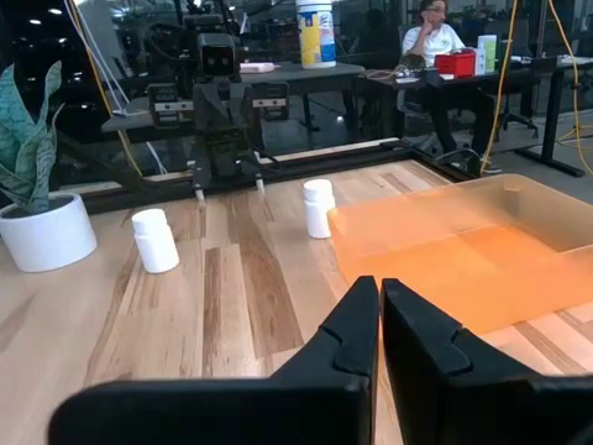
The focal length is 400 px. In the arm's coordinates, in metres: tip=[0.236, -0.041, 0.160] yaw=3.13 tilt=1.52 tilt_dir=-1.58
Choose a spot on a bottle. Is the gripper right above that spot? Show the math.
Bottle: pixel (156, 245)
Spot straight below the gripper: below the image
Gap right in the image ≈ -0.251 m
Gap up in the image ≈ 0.331 m
Image right, in the arm's axes = (cos(yaw), sin(yaw)) = (cos(3.13), sin(3.13)) = (-1.000, 0.012)
Image up, in the arm's axes = (-sin(yaw), cos(yaw)) = (-0.012, -1.000)
Move = gap right × image right + gap up × image up = -0.251 × (-1.000, 0.012) + 0.331 × (-0.012, -1.000) = (0.247, -0.334) m
Target = tip + move = (0.236, -0.041) + (0.247, -0.334) = (0.483, -0.375) m
Length of the move = √(0.247² + (-0.334)²) = 0.415 m
Lined up (within 0.02 m)? 0.415 ≥ 0.02, so no
